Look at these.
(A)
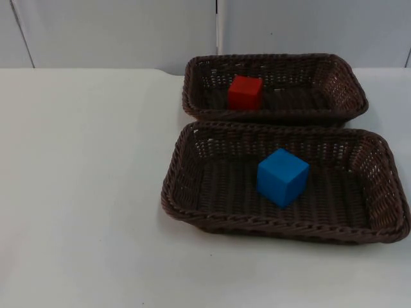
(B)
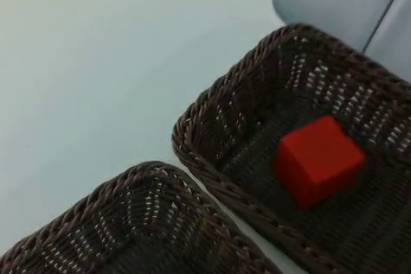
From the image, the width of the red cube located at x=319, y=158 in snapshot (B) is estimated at 6 cm.
